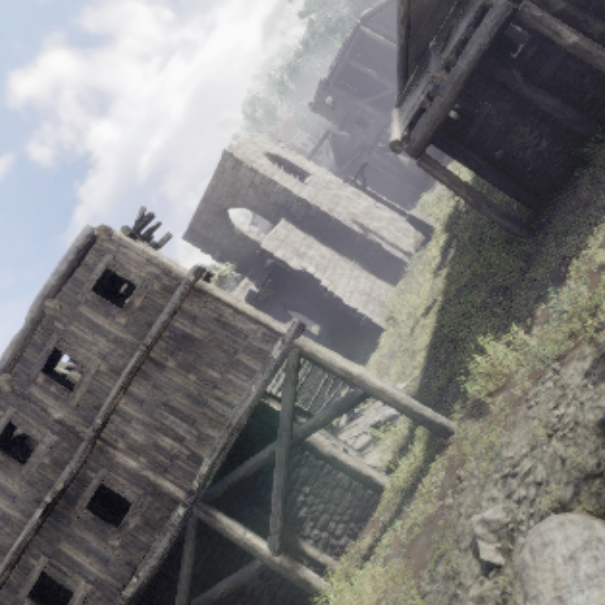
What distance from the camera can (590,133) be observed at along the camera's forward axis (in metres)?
17.3

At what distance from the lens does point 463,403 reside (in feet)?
50.9

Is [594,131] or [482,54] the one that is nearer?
[482,54]

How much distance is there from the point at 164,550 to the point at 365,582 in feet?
15.3

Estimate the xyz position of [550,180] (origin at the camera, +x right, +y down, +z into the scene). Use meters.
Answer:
(7.28, -3.67, 18.70)

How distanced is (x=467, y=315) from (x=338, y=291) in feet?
37.9

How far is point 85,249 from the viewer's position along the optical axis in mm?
15193

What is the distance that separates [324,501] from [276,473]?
2.80 meters

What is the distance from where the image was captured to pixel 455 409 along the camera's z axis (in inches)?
607

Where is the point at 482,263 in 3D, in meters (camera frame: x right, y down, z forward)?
(5.67, -1.30, 20.07)

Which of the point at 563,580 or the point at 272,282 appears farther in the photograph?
the point at 272,282

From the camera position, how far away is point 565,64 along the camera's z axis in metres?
16.8

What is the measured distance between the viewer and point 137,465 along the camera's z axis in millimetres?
14804

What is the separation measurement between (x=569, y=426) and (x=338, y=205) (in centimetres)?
2466

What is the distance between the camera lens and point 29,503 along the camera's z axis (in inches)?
577

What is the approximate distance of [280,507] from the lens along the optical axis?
14.8 meters

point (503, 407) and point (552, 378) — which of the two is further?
point (503, 407)

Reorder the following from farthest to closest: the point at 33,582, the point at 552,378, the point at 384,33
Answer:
the point at 384,33 → the point at 33,582 → the point at 552,378

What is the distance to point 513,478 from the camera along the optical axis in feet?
37.0

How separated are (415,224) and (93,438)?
2268 centimetres

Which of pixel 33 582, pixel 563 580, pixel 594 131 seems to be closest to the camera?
pixel 563 580

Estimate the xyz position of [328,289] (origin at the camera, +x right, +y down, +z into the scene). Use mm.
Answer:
(1121, -635, 28717)

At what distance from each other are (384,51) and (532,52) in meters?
30.5
